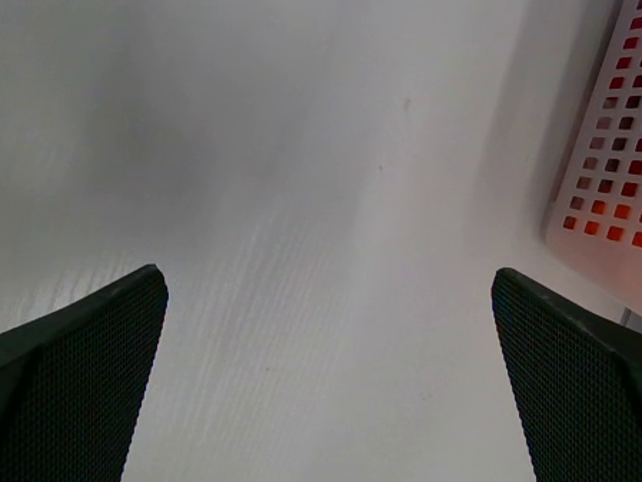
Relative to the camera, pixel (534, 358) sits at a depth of 0.119 m.
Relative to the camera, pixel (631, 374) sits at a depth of 0.080 m.
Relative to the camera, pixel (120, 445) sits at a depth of 0.124 m.
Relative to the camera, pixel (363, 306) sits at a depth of 0.243 m.
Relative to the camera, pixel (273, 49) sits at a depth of 0.191 m.
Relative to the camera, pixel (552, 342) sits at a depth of 0.109 m.
